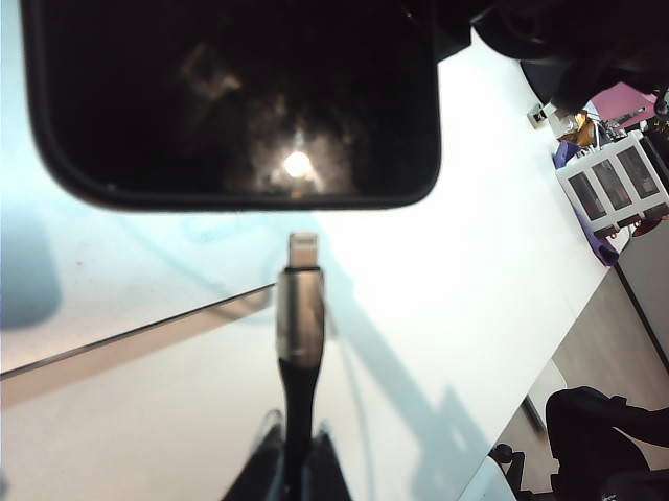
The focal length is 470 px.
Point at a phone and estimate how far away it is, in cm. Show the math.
Pixel: (231, 94)
Edges: (28, 105), (438, 105)
Size in pixels = 438 − 28 = 410 px
Real size ≈ 8.0 cm
Depth = focal length × real size / size in pixels = 470 × 8.0 / 410 = 9.2 cm
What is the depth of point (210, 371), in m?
0.25
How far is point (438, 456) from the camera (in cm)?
35.5
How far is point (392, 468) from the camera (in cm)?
31.6
